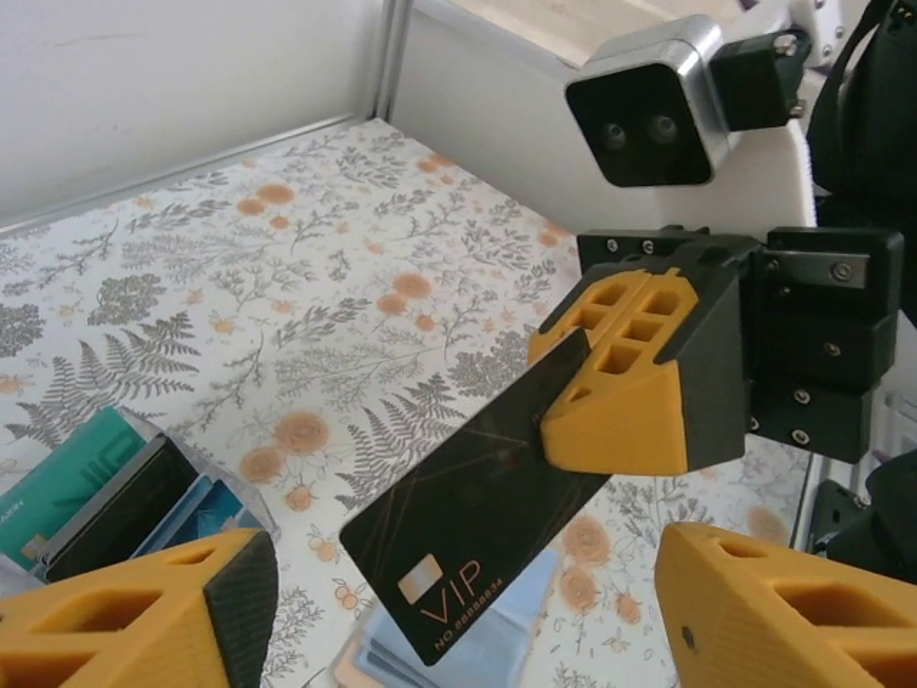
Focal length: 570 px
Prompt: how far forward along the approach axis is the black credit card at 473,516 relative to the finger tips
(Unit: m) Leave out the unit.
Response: 0.041

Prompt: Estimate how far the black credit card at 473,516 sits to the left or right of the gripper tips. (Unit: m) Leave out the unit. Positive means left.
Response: -0.003

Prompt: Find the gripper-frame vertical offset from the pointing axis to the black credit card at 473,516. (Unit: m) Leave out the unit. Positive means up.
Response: -0.030

